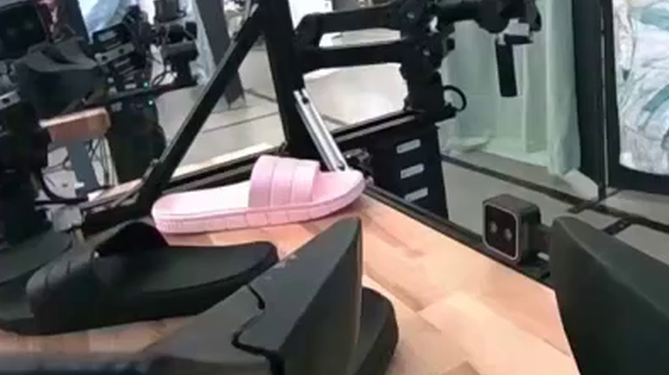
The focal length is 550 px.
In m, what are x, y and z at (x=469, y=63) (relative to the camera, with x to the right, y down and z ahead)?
(0.722, -0.662, 2.835)

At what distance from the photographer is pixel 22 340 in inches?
20.51

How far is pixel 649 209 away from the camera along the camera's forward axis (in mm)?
1989

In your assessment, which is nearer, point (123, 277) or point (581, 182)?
point (123, 277)

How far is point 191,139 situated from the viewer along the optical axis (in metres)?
0.752

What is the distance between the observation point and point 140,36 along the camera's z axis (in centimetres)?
58.3

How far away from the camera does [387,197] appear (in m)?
0.656

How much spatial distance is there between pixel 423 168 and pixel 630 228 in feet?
4.550

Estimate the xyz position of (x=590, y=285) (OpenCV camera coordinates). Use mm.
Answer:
(41, 16, 84)

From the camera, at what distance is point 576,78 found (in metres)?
2.079

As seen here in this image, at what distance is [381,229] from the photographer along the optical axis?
0.581m

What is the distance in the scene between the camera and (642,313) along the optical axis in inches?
2.70

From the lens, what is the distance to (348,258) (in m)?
0.087

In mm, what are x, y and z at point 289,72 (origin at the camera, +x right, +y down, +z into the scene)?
(-60, -162, 779)

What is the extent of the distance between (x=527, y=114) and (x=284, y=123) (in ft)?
6.674

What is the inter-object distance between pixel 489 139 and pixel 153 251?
101.28 inches

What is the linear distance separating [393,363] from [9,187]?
523 millimetres

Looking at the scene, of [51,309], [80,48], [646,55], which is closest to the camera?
[51,309]

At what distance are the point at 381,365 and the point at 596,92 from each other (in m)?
1.984

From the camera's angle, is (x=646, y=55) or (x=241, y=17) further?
(x=646, y=55)

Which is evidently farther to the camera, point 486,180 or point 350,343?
point 486,180

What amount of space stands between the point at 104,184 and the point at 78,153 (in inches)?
1.93

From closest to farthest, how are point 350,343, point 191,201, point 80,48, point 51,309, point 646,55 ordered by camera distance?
1. point 350,343
2. point 51,309
3. point 80,48
4. point 191,201
5. point 646,55
